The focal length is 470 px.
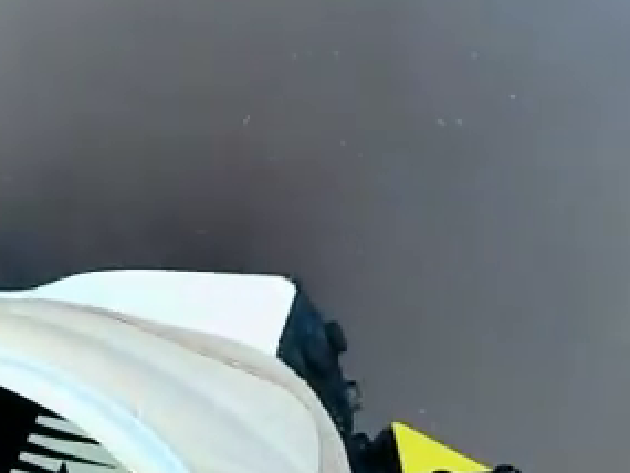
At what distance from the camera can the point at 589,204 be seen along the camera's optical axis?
8.28 inches

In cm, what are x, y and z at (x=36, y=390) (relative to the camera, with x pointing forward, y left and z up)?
(7.2, 5.2, -2.7)

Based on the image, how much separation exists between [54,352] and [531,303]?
0.656 feet

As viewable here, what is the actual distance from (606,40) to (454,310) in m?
0.182

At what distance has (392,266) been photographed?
0.197 metres

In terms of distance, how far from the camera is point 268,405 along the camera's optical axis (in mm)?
80

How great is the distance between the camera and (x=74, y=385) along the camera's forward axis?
71 mm

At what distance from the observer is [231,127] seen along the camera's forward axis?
19.1cm

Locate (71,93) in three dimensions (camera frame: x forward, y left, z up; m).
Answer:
(0.182, 0.109, 0.064)

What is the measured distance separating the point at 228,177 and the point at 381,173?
64 mm

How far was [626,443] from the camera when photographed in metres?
0.212

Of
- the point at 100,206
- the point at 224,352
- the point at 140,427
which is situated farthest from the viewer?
the point at 100,206

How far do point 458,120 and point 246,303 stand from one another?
140 mm

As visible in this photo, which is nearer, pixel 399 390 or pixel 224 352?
pixel 224 352

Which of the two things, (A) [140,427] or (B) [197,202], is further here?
(B) [197,202]

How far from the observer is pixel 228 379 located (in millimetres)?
82

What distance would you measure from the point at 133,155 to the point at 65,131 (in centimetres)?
3.6

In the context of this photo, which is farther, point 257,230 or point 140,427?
point 257,230

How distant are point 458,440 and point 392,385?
0.046 metres

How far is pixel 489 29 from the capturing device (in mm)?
206

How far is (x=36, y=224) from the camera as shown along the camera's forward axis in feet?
0.589

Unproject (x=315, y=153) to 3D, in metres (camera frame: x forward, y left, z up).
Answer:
(0.194, 0.000, 0.035)

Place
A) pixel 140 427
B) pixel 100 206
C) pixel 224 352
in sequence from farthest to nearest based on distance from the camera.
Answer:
pixel 100 206 > pixel 224 352 > pixel 140 427
